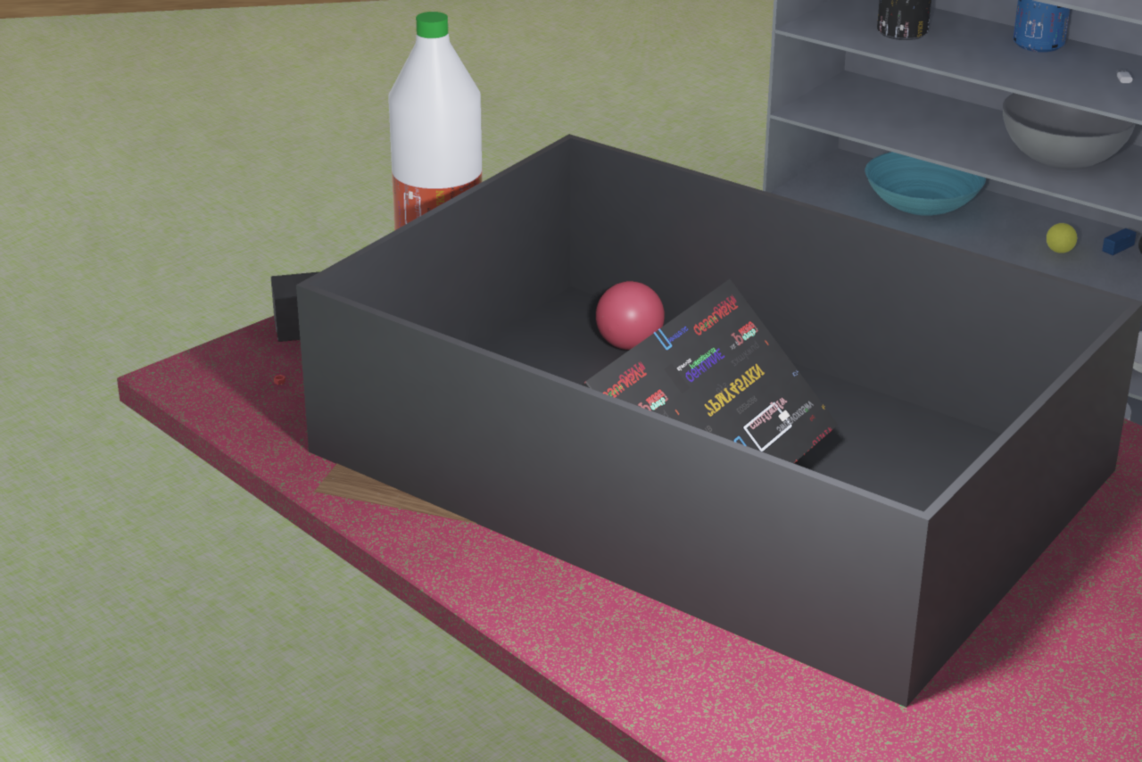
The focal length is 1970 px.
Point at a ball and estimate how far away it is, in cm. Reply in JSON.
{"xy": [629, 314], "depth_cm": 188.6}
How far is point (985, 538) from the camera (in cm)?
150.5
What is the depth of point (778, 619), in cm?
151.3
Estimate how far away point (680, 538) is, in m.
1.54
